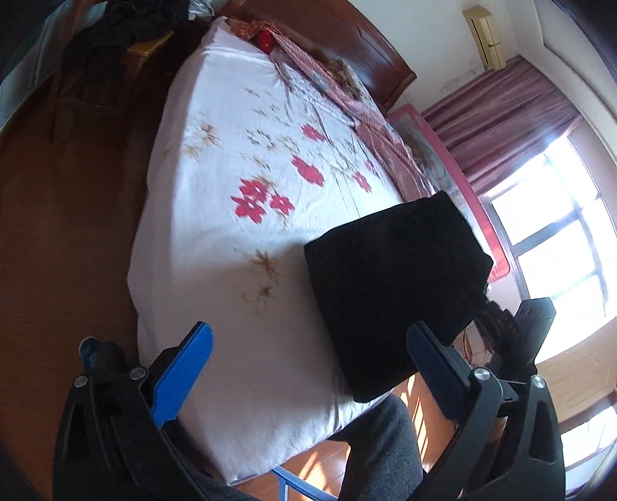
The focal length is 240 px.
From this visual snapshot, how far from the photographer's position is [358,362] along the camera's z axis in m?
0.28

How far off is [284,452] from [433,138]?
84.81 inches

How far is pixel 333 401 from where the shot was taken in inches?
11.35

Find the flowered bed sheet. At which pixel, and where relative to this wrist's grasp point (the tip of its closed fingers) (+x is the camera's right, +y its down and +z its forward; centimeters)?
(231, 231), offset (-10.0, -7.0, 17.1)

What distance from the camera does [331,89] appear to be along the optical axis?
3.311ft

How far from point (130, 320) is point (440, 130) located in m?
2.92

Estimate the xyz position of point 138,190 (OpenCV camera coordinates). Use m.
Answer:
(-0.629, -0.255, 0.694)

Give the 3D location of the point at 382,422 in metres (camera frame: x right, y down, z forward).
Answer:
(0.151, 0.331, 0.380)

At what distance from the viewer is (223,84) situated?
458mm

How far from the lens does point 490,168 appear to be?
162.9 centimetres

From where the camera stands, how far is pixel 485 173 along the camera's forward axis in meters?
1.68

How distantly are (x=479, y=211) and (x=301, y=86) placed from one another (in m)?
1.43

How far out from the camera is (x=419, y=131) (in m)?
1.69

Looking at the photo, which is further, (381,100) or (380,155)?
(381,100)

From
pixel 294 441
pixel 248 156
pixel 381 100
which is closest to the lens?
pixel 294 441

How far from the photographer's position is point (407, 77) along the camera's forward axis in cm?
160.5

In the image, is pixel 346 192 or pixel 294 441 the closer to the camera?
pixel 294 441

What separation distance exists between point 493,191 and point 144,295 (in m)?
2.60

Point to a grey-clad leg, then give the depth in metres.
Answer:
(378, 443), 0.350 metres

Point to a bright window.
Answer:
[559, 231]
